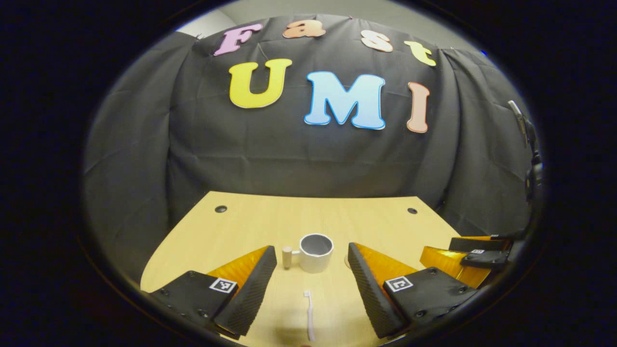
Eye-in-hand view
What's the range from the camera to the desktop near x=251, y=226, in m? 0.510 m
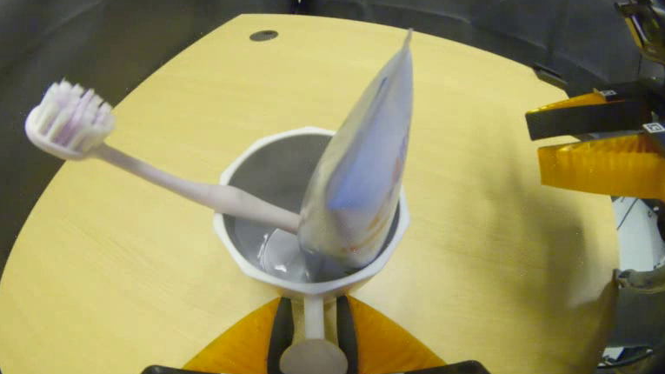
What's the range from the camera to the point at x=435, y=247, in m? 0.257 m
